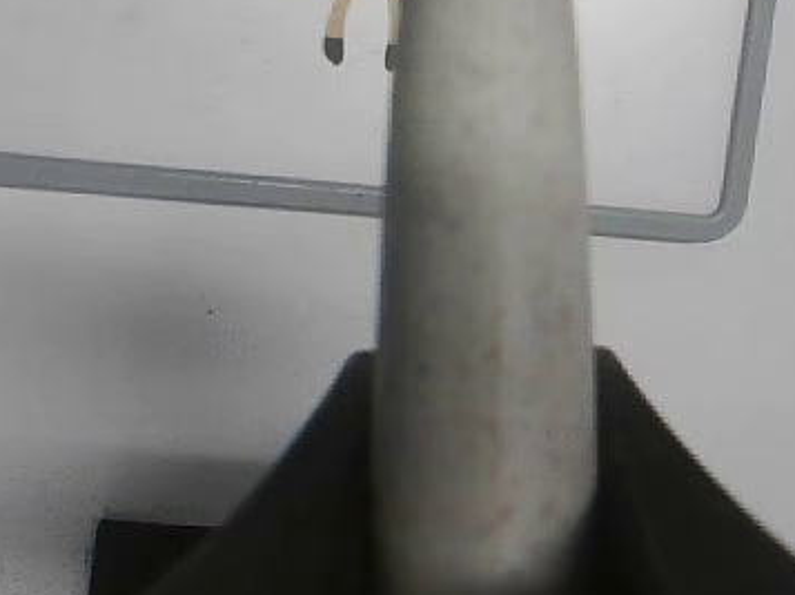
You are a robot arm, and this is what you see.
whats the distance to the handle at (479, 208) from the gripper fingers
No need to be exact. My estimate: 4cm.
